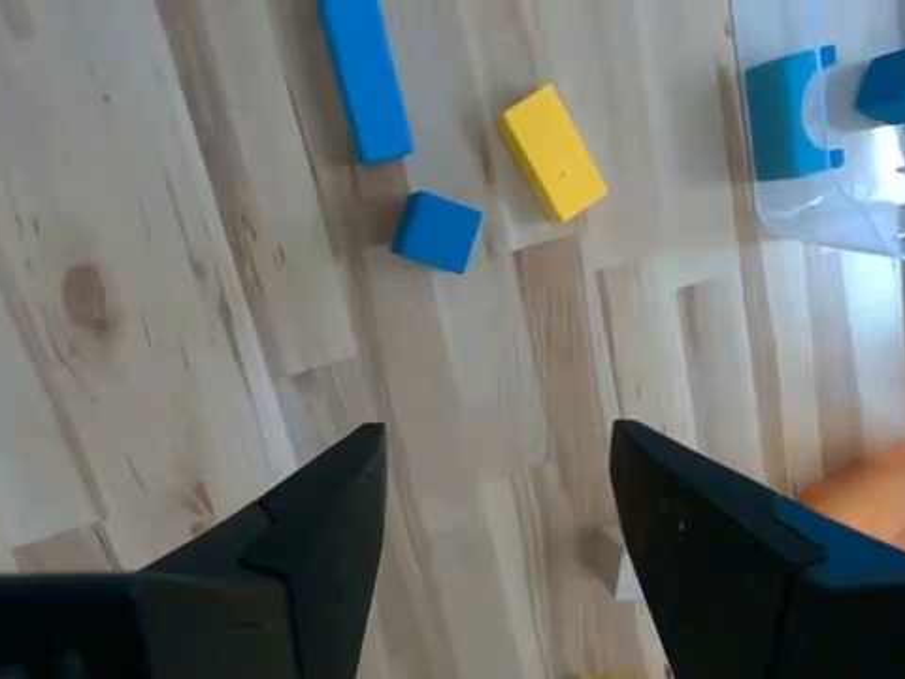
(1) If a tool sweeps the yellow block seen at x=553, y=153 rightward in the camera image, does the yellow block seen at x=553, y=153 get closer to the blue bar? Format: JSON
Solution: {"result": "no"}
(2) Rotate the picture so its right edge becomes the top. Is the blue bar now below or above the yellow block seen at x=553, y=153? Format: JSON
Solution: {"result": "below"}
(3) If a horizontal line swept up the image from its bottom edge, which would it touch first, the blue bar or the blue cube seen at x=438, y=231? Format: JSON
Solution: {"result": "the blue cube"}
